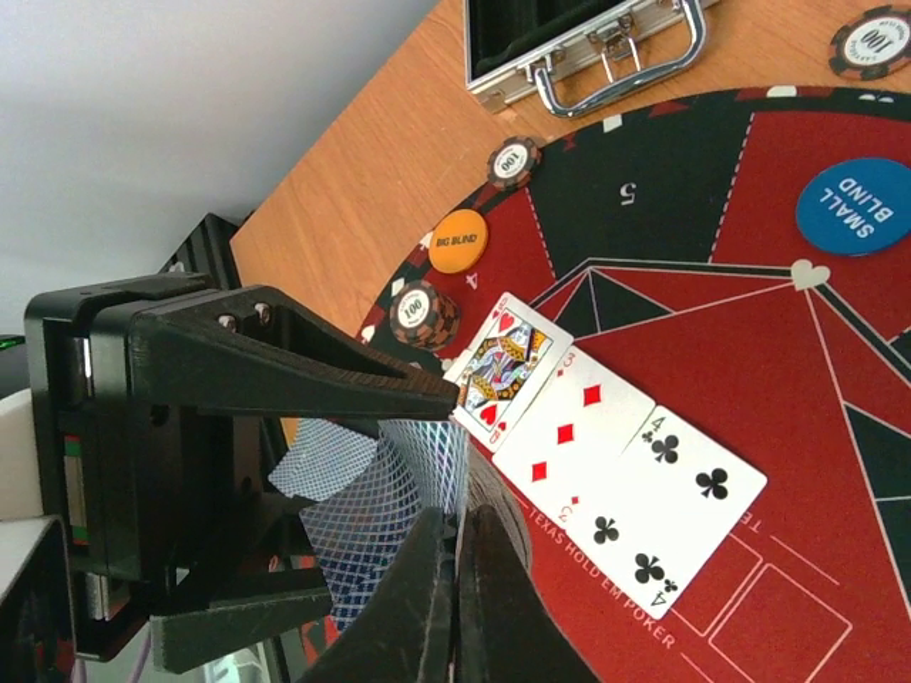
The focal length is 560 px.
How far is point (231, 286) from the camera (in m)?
0.566
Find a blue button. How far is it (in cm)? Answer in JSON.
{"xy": [856, 205], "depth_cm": 25.7}
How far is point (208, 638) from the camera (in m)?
0.147
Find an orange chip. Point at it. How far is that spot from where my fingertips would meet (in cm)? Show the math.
Where the fingertips would meet: pixel (463, 528), depth ≈ 9.6 cm
Orange chip: pixel (460, 235), depth ≈ 39.6 cm
Ahead = object depth - fingertip depth = 39.6 - 9.6 = 30.0 cm
Right of the fingertips ≈ 0.2 cm
Down from the fingertips ≈ -10.6 cm
Total distance = √(ahead² + right² + down²) = √(30.0² + 0.2² + (-10.6)²) = 31.8 cm
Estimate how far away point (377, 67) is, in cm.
59.3
